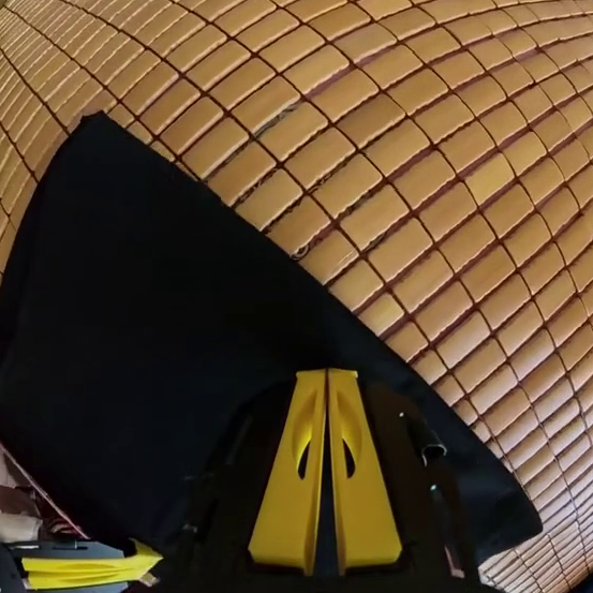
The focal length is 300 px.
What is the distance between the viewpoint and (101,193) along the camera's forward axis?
0.12 meters

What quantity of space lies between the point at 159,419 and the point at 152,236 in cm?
8.9

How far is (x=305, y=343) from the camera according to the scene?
0.13 metres

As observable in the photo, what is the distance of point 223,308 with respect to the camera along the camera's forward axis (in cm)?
12.9

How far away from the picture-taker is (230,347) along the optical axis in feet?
0.43

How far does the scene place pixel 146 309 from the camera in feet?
0.43

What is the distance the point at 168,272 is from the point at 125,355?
0.154 feet

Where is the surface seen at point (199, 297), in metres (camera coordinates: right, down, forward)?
(-0.042, -0.001, 0.129)

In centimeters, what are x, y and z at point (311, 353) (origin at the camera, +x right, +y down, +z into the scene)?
(0.7, 2.5, 13.0)

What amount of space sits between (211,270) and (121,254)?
4.5 centimetres

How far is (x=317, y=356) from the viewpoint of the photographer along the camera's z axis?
130 mm

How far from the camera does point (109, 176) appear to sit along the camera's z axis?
12.5 centimetres

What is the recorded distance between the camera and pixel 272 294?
5.03 inches

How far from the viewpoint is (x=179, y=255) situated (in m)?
0.13

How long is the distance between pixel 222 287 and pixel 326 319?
47mm

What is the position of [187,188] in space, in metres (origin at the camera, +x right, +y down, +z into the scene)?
(-0.046, -0.048, 0.123)
